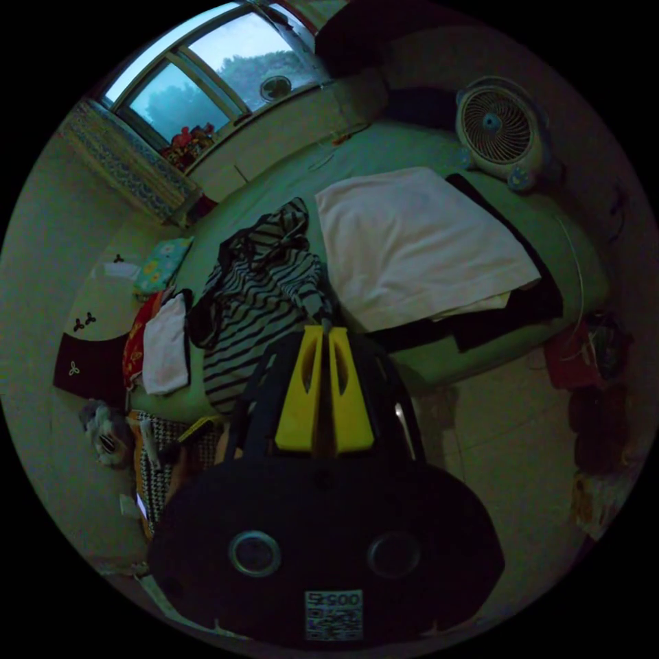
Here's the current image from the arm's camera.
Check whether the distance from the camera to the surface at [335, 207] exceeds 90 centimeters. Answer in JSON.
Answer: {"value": false}
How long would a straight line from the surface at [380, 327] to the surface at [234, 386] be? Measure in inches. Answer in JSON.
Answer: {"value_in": 16.7}
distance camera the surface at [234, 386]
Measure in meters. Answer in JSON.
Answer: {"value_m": 0.494}
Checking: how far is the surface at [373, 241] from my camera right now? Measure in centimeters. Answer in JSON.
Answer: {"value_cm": 33.9}
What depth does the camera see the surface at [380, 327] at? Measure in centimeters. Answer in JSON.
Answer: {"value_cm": 34.4}
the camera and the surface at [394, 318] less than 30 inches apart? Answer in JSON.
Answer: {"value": true}
